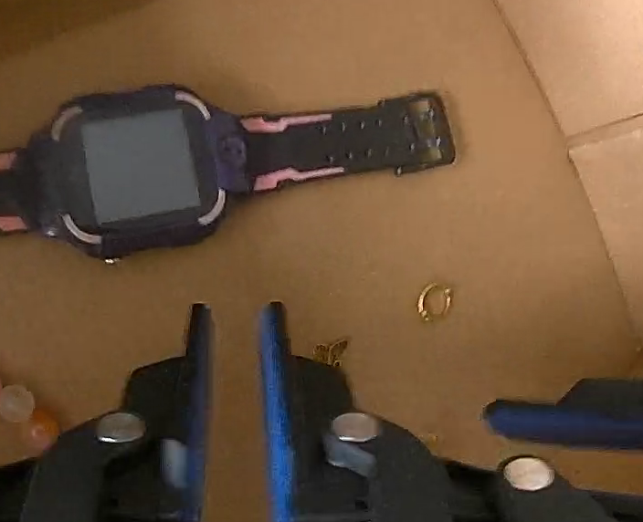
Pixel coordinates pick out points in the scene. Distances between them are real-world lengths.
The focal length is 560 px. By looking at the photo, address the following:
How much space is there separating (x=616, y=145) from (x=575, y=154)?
0.021 metres

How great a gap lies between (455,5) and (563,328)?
0.422ft

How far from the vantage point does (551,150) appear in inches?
8.07

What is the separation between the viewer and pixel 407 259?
0.573 feet

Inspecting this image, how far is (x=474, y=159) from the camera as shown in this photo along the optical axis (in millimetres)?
188

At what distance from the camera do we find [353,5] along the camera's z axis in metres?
0.171

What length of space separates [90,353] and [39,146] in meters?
0.055

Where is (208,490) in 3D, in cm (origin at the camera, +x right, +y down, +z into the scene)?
(-2.9, 6.6, 14.7)

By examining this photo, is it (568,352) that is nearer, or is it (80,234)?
(80,234)

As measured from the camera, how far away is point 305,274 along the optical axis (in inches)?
6.32

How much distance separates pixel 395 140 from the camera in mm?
168

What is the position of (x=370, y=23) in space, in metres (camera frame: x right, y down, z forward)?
(0.018, -0.078, 0.173)

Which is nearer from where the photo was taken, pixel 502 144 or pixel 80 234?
pixel 80 234

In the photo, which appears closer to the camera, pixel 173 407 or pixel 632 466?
pixel 173 407

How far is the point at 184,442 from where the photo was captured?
0.081 metres

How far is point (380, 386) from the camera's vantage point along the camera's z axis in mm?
170

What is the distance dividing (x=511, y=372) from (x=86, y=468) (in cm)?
15.9

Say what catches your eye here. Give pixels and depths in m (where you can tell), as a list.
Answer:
- gold ring [435, 302]
- black-and-pink watch [131, 179]: 0.128 m
- small bronze charm [329, 351]
